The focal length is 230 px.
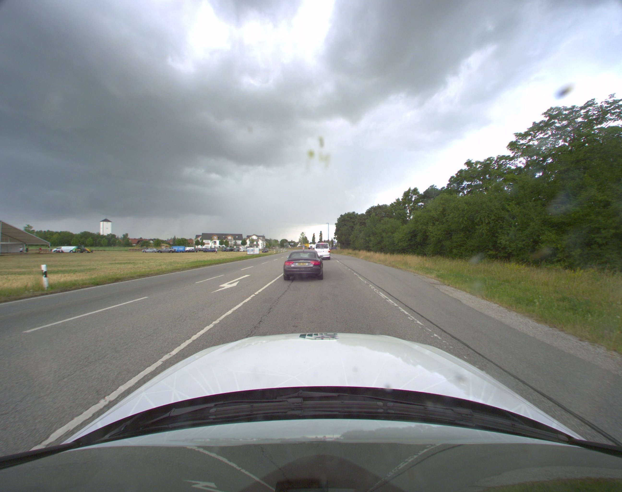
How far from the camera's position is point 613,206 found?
915 centimetres

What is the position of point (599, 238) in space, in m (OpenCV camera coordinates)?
(14.03, -0.30, 11.50)

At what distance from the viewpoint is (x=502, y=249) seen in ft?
53.7

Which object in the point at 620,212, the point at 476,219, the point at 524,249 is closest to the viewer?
the point at 620,212

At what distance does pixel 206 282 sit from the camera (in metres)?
10.8

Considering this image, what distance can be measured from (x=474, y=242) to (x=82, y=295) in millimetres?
22827

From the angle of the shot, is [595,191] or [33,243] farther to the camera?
[33,243]

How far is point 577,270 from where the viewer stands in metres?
9.37

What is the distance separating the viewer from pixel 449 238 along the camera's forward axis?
69.6 feet

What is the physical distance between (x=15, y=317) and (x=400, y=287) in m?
10.7

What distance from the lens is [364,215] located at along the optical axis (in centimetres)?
6464

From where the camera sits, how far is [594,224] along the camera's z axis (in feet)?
35.3

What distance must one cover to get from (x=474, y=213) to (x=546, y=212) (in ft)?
12.5

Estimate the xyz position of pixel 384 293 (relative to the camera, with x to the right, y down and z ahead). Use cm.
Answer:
(217, 153, 733)

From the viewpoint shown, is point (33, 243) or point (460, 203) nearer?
point (460, 203)

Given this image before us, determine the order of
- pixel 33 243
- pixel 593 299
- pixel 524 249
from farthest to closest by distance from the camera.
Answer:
pixel 33 243 → pixel 524 249 → pixel 593 299

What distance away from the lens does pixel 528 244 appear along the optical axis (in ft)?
43.3

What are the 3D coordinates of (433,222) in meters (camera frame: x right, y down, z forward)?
(12.60, -2.32, 24.95)

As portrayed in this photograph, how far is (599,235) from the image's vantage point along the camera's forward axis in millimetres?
9443

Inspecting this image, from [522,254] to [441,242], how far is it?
8.99 meters

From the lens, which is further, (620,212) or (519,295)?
(620,212)

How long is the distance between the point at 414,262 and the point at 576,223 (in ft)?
28.3

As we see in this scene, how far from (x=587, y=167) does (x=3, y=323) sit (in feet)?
85.9
